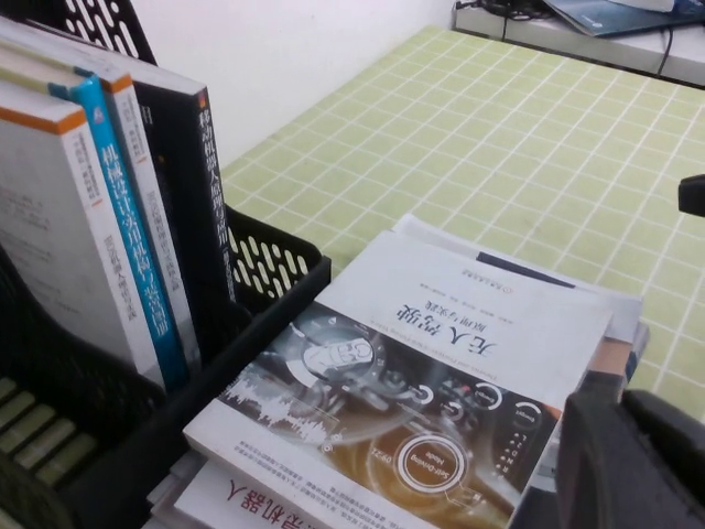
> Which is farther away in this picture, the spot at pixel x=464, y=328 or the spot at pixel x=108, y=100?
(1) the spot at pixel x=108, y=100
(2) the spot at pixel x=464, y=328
(2) the spot at pixel x=464, y=328
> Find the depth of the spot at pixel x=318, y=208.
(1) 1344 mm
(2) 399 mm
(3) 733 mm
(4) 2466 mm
(3) 733 mm
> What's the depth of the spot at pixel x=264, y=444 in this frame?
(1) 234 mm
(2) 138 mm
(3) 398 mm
(3) 398 mm
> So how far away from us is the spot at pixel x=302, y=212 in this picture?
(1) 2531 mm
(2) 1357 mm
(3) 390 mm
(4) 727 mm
(4) 727 mm
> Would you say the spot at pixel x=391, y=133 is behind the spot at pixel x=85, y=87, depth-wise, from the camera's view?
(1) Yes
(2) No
(1) Yes
